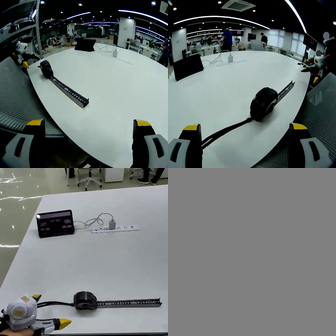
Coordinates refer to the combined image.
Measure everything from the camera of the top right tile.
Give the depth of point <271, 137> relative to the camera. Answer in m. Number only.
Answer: 0.154
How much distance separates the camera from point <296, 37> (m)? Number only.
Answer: 3.850
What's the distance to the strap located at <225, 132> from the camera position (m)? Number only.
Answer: 0.151
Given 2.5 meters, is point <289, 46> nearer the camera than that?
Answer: Nope.
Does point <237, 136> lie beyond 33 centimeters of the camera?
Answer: Nope.
